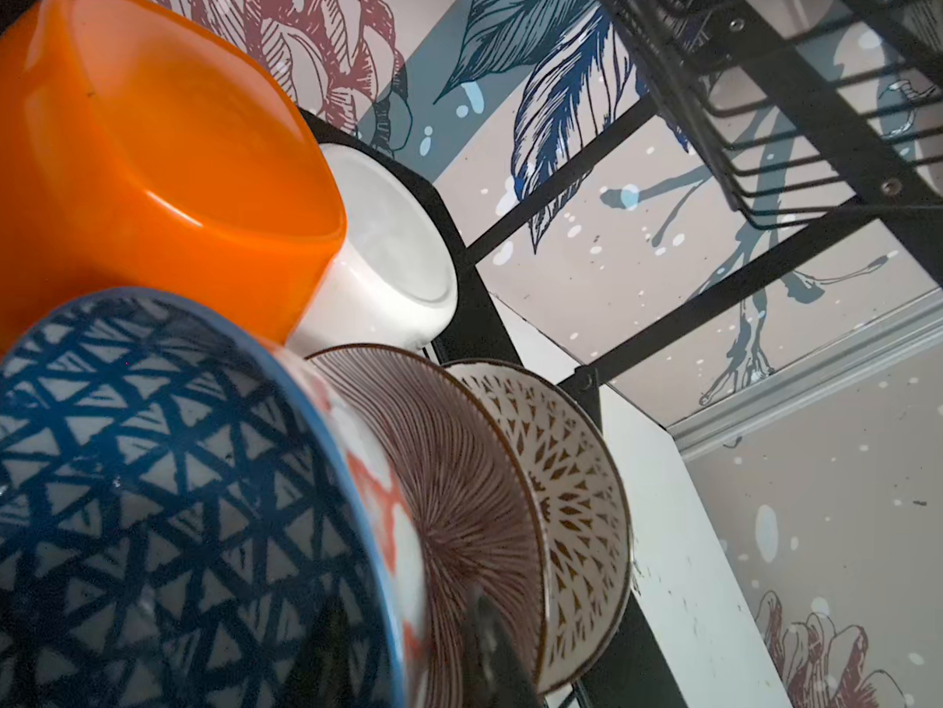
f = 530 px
In the wrist view, the vertical jog that puts the tool tip in line with the orange bowl at (x=119, y=158) is 6.6 cm up.
With respect to the gripper tips, the lateral displacement of the orange bowl at (x=119, y=158) is 6.1 cm to the left.
Of the white bowl at (x=389, y=291) and the brown-patterned bowl at (x=555, y=440), the fingers are closer to the brown-patterned bowl.
